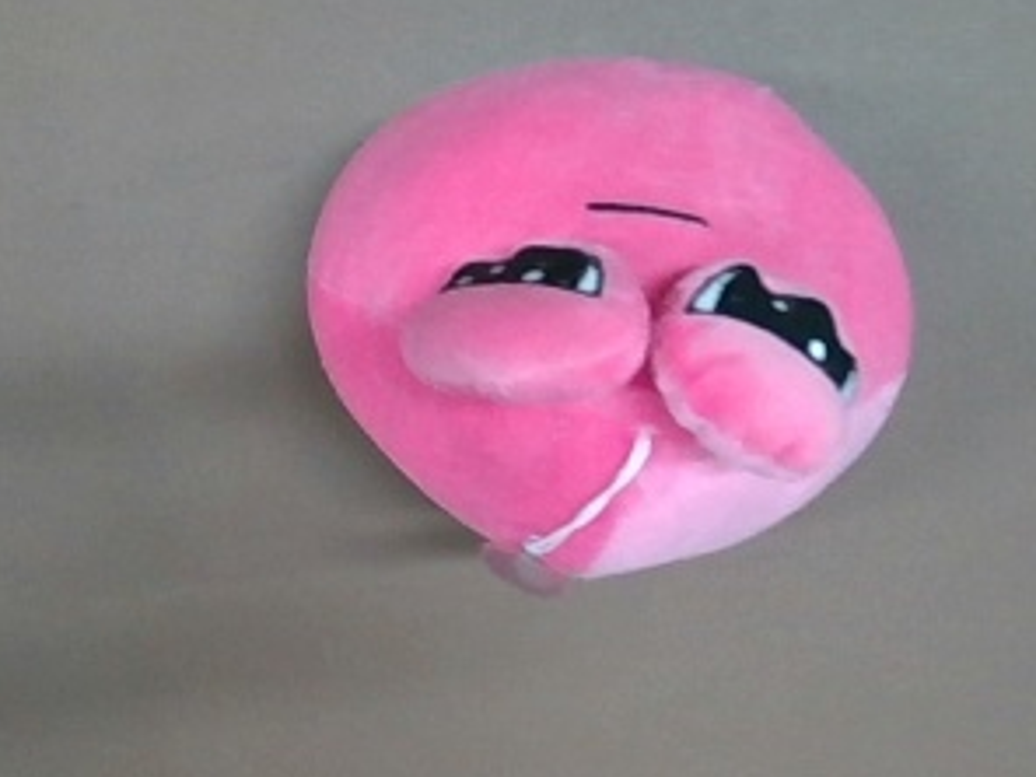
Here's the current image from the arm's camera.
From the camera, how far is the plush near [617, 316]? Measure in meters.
roughly 0.316m
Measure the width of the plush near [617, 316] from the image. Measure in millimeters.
roughly 164mm
